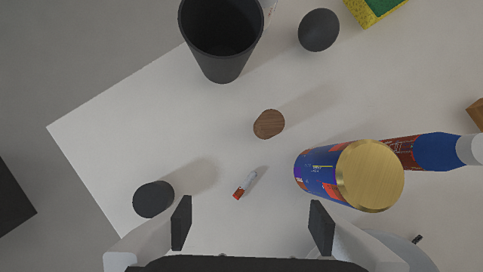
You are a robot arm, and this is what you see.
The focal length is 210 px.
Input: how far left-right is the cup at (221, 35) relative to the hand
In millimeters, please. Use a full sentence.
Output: Laterally, the cup at (221, 35) lies away from the gripper tips by 36 mm left.
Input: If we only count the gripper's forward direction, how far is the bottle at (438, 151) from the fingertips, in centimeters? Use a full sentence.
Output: The approach depth from the fingertips to the bottle at (438, 151) is about 5.0 cm.
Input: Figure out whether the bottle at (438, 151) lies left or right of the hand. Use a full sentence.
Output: To center on the bottle at (438, 151), the arm must translate right.
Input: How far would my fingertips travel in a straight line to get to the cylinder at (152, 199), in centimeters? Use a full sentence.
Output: From the fingertips, the distance to the cylinder at (152, 199) comes to 13.3 cm.
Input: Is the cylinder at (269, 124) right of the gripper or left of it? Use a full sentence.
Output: The side of the gripper that the cylinder at (269, 124) is on is the right.
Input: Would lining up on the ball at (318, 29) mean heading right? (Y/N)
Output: Y.
